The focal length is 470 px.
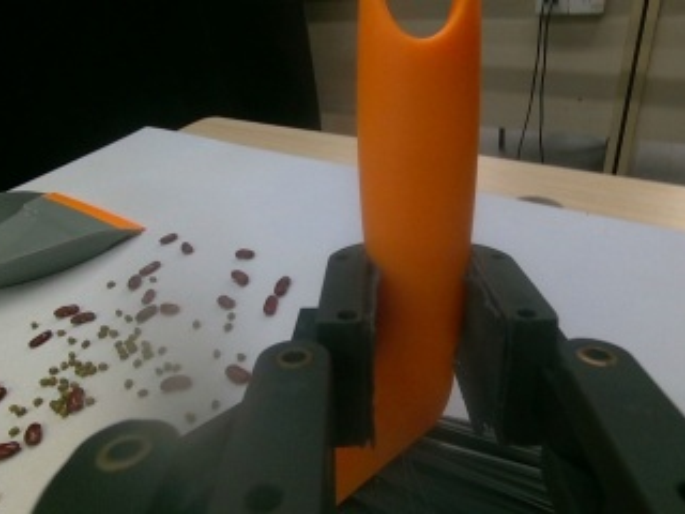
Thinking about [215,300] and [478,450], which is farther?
[215,300]

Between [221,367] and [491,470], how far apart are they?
16.0cm

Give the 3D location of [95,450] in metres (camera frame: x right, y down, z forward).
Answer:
(-0.029, 0.023, 0.057)

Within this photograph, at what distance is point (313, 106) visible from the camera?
1425 mm

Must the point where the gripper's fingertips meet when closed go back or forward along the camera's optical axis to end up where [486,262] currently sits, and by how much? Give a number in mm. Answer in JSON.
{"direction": "back", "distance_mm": 20}

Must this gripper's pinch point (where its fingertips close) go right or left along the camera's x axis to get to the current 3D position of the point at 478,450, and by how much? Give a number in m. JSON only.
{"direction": "right", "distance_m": 0.044}

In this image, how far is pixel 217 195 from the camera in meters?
0.461

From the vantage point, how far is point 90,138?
94.4 centimetres

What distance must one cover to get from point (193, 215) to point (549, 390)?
409 mm

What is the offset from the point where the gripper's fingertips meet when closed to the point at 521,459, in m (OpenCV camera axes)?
(0.061, 0.081, 0.084)

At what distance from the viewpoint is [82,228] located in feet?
1.464

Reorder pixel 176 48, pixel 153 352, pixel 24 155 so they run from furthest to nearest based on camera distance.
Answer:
pixel 176 48 > pixel 24 155 > pixel 153 352

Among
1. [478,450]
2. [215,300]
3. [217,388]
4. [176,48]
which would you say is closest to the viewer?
[478,450]

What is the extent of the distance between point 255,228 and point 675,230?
0.315m

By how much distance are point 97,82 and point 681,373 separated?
1.034 meters

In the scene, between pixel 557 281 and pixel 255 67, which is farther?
pixel 255 67

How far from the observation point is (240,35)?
45.23 inches

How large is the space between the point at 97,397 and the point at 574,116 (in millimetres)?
1397

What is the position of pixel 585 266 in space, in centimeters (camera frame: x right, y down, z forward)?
(15.6, 0.6, 28.8)

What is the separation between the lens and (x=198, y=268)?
0.367m

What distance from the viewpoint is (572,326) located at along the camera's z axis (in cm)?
25.3

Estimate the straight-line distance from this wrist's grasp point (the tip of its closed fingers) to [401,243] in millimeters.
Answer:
29

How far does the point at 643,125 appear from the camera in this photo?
121.9cm

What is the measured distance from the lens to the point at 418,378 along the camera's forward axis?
0.317 feet

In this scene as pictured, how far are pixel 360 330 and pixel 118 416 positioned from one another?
239mm

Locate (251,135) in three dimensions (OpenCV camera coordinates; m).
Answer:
(-0.120, -0.162, 0.631)
